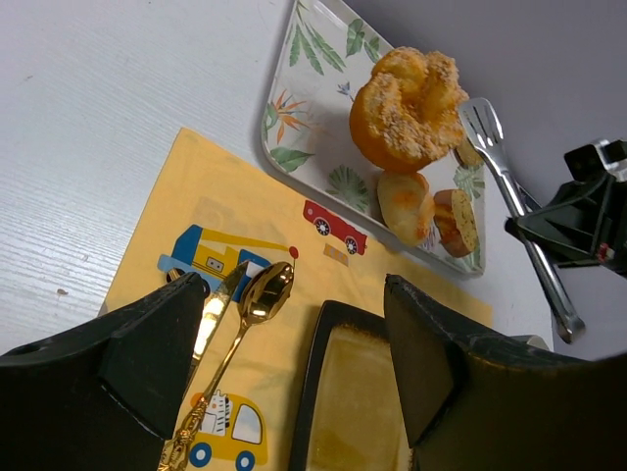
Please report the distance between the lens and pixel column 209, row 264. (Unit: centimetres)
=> about 35.1 cm
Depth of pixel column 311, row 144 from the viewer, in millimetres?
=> about 461 mm
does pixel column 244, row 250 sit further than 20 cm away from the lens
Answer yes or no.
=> yes
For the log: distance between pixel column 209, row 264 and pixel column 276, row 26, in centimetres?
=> about 31.8 cm
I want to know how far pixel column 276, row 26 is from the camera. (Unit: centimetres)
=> about 47.7 cm
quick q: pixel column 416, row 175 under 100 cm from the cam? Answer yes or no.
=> yes
